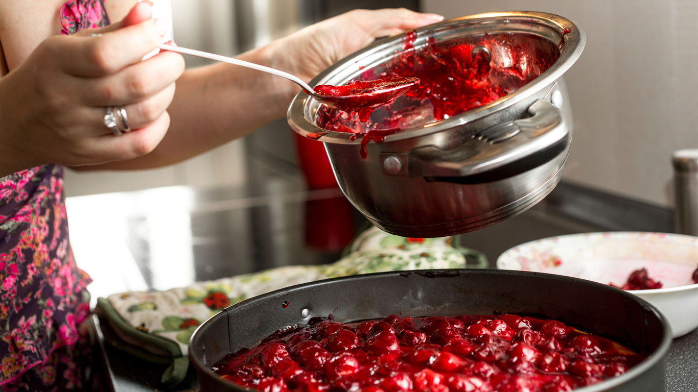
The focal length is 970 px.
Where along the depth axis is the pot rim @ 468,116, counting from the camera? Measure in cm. 49.6cm
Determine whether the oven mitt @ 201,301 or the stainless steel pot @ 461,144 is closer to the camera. The stainless steel pot
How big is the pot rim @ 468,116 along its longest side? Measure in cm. 17.0cm
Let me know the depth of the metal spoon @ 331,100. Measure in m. 0.585m
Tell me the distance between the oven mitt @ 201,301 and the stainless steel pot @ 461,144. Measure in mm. 317mm
